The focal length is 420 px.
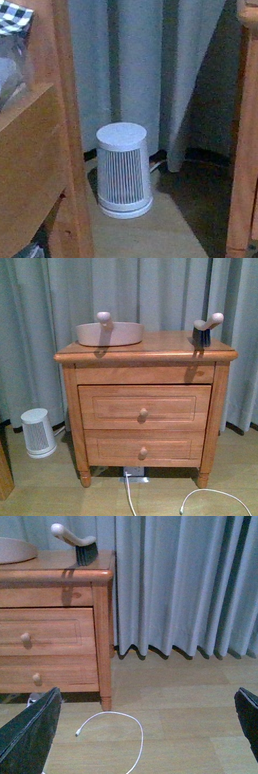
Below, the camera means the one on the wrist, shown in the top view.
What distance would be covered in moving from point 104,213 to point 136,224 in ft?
0.296

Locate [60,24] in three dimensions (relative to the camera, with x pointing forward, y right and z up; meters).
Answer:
(0.588, -0.088, 0.136)

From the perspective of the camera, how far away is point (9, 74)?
0.514 meters

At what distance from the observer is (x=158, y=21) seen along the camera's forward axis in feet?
3.014

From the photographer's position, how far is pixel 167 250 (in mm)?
864

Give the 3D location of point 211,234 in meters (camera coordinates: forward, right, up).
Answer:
(0.902, 0.183, -0.231)

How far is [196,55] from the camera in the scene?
92.6cm

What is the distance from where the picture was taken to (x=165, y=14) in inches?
36.29

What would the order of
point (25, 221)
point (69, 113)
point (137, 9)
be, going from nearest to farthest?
point (25, 221) < point (69, 113) < point (137, 9)

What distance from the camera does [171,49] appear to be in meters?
0.941

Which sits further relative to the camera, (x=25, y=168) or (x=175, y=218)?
(x=175, y=218)

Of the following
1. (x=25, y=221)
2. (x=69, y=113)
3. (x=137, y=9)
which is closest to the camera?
(x=25, y=221)

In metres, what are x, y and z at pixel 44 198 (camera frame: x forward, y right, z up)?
(0.563, -0.109, -0.092)

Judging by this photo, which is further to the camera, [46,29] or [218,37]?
[218,37]

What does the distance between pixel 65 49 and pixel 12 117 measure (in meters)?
0.166

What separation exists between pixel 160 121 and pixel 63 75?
465 millimetres

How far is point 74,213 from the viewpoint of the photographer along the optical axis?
68.5 centimetres

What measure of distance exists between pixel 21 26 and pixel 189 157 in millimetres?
681

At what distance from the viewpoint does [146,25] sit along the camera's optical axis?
2.984 feet

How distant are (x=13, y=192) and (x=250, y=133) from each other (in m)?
0.347

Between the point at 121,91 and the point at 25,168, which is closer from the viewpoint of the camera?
the point at 25,168

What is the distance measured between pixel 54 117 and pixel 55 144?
3.7cm

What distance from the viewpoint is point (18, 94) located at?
535 mm
